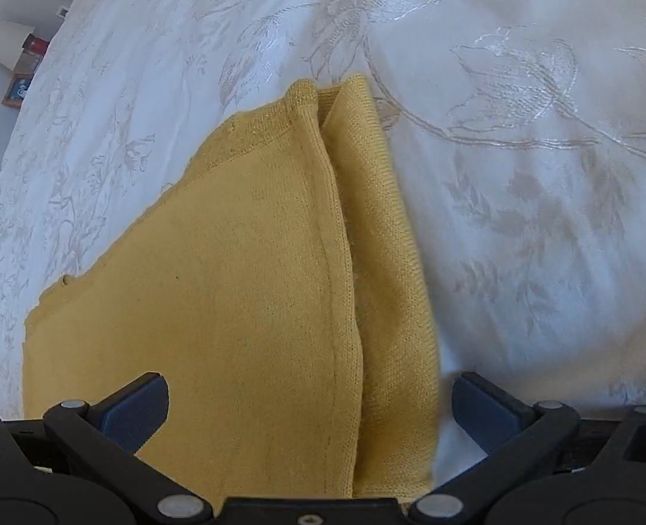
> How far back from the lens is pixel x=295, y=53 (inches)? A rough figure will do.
8in.
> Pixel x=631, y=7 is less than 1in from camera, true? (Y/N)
N.
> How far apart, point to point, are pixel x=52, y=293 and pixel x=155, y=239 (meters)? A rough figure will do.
0.20m.
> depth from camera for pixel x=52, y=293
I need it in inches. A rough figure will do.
14in.
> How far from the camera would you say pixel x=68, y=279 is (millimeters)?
340mm.
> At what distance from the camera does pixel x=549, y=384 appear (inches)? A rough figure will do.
4in.
